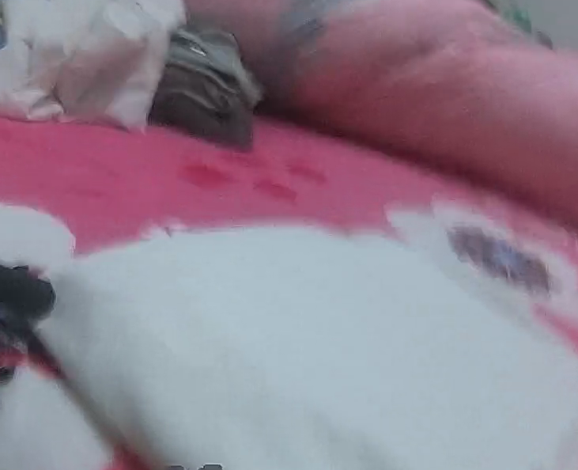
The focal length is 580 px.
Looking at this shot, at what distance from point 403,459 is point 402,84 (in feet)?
2.014

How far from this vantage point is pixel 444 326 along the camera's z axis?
1.045ft

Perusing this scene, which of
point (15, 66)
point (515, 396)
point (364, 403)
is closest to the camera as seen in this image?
point (364, 403)

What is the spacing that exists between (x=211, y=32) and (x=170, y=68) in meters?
0.129

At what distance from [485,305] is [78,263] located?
250 millimetres

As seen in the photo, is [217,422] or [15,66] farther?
[15,66]

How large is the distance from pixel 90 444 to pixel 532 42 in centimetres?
83.5

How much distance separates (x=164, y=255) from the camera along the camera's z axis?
0.947ft

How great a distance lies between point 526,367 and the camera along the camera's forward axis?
307 millimetres

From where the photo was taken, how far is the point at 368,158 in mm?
763

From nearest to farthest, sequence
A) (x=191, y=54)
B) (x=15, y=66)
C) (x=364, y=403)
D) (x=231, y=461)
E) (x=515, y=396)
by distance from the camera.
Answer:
1. (x=231, y=461)
2. (x=364, y=403)
3. (x=515, y=396)
4. (x=15, y=66)
5. (x=191, y=54)

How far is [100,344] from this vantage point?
0.748ft

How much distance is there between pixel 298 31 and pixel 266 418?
0.620 m

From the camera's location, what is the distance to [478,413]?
0.250m

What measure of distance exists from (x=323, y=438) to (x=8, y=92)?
1.615ft

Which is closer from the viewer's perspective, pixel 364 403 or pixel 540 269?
pixel 364 403

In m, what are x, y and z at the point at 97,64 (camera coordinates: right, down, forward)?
(-0.184, -0.177, 0.557)

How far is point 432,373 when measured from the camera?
0.268 metres

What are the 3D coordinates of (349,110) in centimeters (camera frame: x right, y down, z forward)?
(8.2, -16.7, 78.1)

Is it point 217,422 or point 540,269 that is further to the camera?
point 540,269

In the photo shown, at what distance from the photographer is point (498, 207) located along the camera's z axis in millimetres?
751

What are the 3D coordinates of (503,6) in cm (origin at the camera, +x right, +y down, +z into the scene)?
(94.4, -101.0, 232.4)

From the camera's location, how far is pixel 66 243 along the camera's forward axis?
342 millimetres
